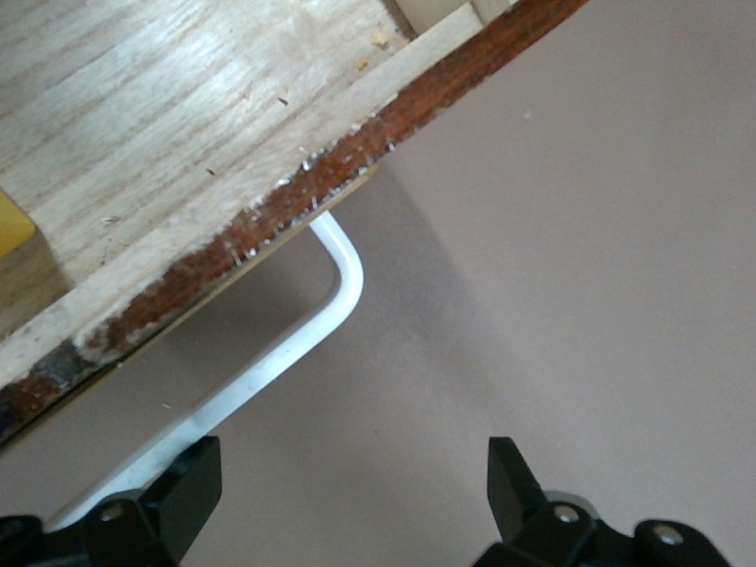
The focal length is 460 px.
Which direction, left or right, aligns the end effector with the yellow block at pixel 17,227?
A) left
B) right
Answer: A)
The yellow block at pixel 17,227 — depth?
A) 22.3 cm
B) 46.3 cm
Answer: A)
